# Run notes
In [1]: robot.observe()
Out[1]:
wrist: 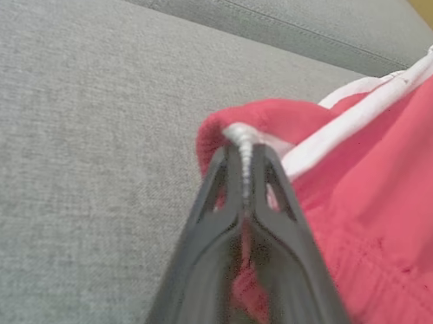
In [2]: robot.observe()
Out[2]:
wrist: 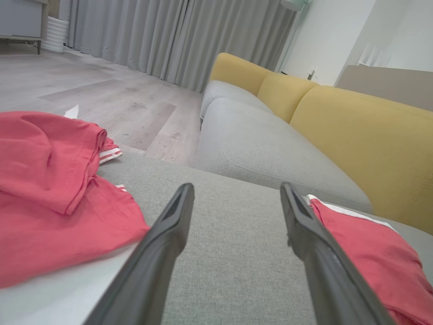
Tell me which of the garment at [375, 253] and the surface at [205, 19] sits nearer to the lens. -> garment at [375, 253]
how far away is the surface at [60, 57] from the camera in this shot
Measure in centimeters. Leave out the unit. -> 252.6
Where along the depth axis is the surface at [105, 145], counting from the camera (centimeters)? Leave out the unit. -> 34.2
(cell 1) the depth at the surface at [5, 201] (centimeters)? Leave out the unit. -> 12.7
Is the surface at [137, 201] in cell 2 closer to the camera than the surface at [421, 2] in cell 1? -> Yes.
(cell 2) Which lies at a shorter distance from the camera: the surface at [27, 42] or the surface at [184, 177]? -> surface at [184, 177]
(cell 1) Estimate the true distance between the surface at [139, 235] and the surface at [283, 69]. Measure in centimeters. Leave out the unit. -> 18.1
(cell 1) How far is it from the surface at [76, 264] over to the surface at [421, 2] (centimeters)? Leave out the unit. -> 88.0
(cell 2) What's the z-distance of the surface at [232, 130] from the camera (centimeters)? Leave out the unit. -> 81.2
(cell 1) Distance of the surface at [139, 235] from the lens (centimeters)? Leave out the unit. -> 13.8
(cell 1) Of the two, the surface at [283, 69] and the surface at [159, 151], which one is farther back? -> surface at [283, 69]
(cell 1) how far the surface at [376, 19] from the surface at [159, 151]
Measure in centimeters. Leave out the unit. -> 48.9
